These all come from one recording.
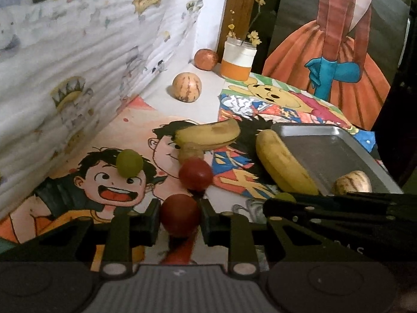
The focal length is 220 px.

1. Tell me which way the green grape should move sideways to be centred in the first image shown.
right
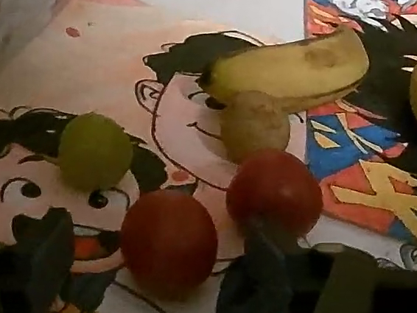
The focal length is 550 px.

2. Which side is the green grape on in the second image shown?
left
